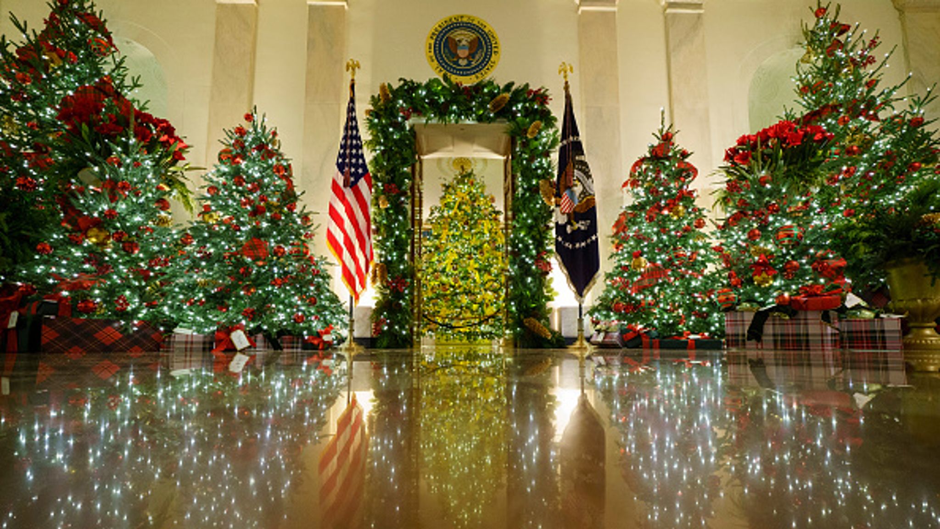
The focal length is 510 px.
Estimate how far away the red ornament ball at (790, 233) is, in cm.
534.0
